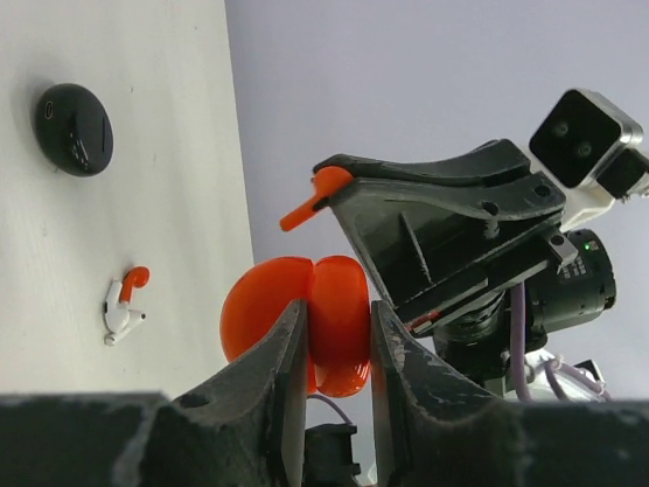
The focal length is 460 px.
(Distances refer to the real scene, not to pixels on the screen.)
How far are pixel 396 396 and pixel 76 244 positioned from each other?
241 millimetres

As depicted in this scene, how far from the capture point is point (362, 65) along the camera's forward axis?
0.772m

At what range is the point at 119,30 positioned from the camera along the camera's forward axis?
339 millimetres

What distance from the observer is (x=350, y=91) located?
78.2 cm

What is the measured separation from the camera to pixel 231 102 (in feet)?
2.301

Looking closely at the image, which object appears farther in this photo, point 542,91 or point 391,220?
point 542,91

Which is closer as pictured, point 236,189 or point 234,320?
point 234,320

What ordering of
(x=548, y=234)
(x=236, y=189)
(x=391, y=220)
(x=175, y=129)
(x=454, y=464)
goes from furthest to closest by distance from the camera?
1. (x=236, y=189)
2. (x=175, y=129)
3. (x=548, y=234)
4. (x=391, y=220)
5. (x=454, y=464)

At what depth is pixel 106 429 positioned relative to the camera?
0.110 feet

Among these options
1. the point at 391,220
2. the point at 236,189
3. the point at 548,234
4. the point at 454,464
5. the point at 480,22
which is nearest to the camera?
the point at 454,464

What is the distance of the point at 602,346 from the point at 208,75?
2.811 feet

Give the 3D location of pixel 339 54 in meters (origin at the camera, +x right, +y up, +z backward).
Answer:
(0.025, 0.319, -0.769)

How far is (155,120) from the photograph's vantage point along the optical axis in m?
0.395

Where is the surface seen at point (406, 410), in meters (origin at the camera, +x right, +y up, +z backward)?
(0.013, -0.026, -0.069)

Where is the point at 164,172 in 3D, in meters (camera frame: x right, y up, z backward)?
(-0.140, 0.062, -0.404)

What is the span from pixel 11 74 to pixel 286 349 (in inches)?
8.31

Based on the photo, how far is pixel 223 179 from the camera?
24.20 inches

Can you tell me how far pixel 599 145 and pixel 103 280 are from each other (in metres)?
0.296

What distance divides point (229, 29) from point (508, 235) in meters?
0.700

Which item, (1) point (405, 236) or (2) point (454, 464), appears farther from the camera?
(1) point (405, 236)

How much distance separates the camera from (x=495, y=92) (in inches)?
30.41

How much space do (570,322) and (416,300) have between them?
0.489ft

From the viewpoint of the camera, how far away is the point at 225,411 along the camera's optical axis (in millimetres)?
67
